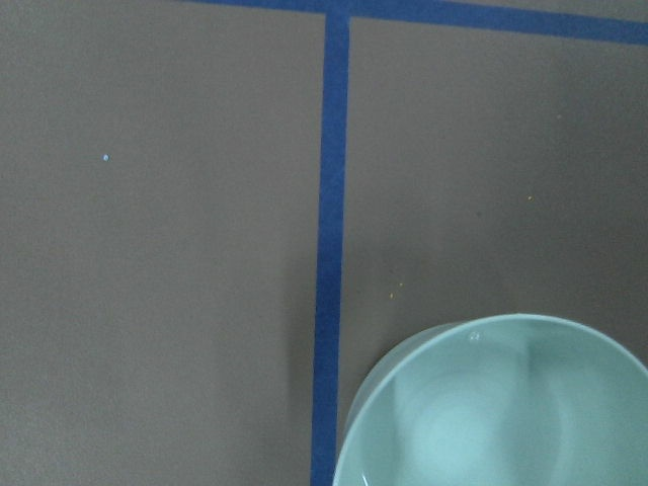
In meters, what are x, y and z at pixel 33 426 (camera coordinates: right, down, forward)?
(-0.111, 0.070, 0.179)

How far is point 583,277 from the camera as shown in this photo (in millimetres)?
204

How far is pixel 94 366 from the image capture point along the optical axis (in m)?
0.18

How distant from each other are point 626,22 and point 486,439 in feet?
0.62

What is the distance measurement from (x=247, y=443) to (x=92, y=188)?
11.7cm

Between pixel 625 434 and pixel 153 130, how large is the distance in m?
0.21

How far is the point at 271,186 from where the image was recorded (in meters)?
0.19

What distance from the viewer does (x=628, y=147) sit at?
205 mm

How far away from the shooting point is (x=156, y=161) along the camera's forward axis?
0.597ft

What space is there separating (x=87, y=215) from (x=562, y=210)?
19.4cm

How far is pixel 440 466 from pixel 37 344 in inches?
6.52

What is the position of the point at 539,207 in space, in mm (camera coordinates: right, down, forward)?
(92, -16, 201)

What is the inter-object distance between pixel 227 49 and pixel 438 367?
0.15 metres

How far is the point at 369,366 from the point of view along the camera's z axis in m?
0.19

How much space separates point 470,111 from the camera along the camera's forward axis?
19.6 cm

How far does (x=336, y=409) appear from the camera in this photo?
193mm

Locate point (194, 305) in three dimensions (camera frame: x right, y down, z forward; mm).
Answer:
(-51, 24, 185)

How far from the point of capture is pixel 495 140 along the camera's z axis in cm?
19.8
